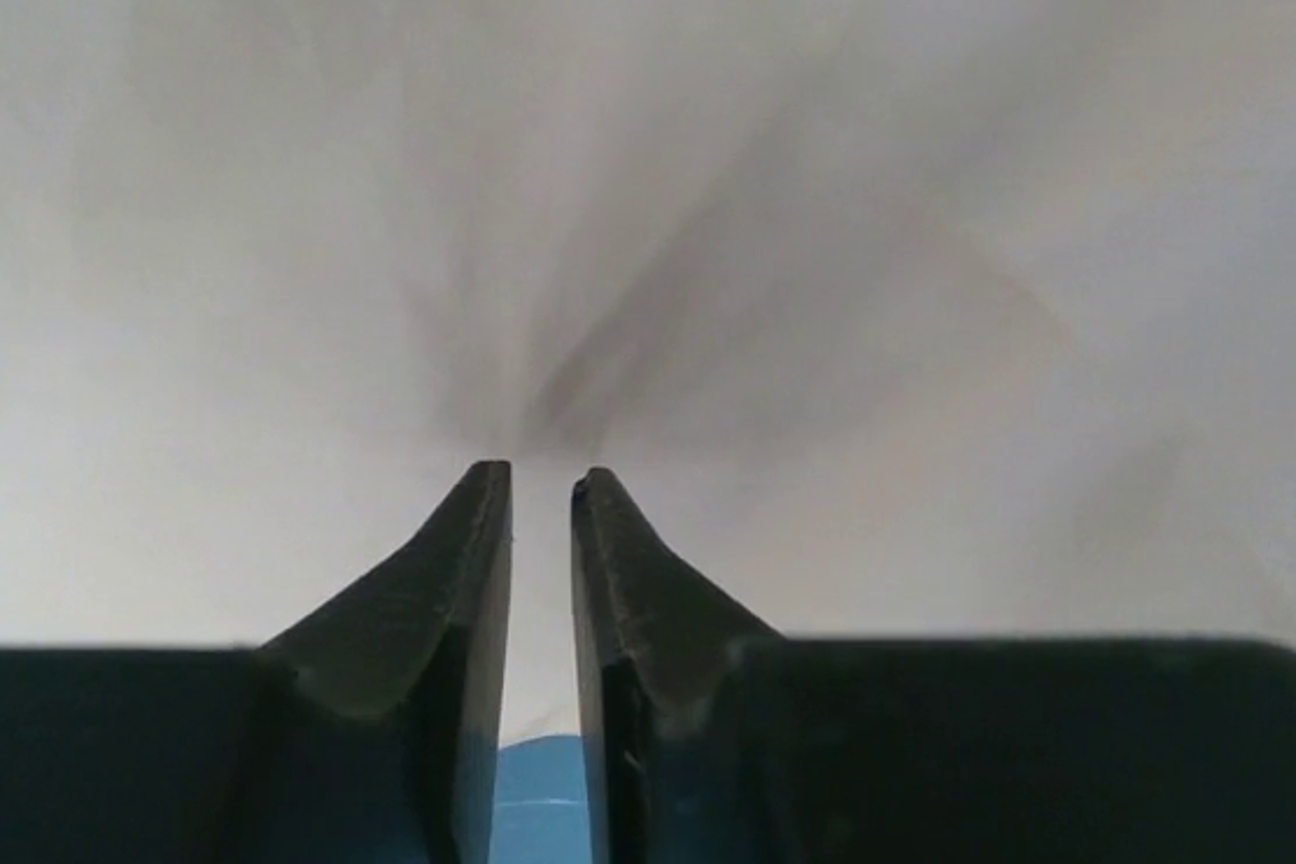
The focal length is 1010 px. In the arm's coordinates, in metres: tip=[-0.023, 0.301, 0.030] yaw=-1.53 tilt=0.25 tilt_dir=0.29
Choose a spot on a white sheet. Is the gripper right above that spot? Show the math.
White sheet: pixel (900, 166)
Going straight down, the gripper lands at: (545, 407)
Offset right in the image ≈ 0.049 m
Offset up in the image ≈ 0.044 m
Image right, in the arm's axes = (cos(yaw), sin(yaw)) = (cos(-1.53), sin(-1.53)) = (0.041, -0.999)
Image up, in the arm's axes = (-sin(yaw), cos(yaw)) = (0.999, 0.041)
Move = offset right · image right + offset up · image up = 0.049 · (0.041, -0.999) + 0.044 · (0.999, 0.041) = (0.046, -0.047) m
Target = tip + move = (-0.023, 0.301) + (0.046, -0.047) = (0.023, 0.254) m
Length of the move = √(0.046² + (-0.047)²) = 0.066 m
Lined up (within 0.02 m)? 0.066 ≥ 0.02, so no
